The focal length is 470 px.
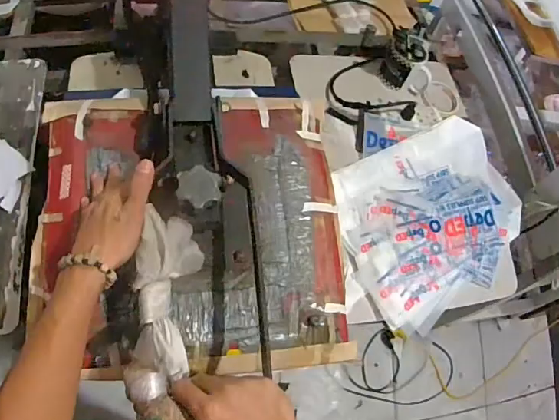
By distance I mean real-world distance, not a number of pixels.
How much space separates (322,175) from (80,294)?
366 mm

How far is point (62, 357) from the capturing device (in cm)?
39.3

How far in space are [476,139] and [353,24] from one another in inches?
14.71

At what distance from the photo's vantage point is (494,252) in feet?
2.712

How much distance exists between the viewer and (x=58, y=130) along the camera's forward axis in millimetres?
595

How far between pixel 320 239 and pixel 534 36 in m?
1.046

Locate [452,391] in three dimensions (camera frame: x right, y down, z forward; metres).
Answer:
(0.627, 0.624, 1.482)

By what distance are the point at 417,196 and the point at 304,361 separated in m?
0.415

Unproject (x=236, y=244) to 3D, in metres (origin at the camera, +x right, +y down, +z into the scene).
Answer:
(-0.052, 0.043, 0.580)

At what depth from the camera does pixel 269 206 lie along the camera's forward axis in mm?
612

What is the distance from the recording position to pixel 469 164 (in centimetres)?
90.6

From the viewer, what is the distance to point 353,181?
829 mm

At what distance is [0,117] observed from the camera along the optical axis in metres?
0.746

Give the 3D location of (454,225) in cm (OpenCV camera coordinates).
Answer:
(32.4, 3.3, 82.8)

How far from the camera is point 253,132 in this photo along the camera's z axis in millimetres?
654

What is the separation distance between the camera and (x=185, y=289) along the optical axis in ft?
1.806
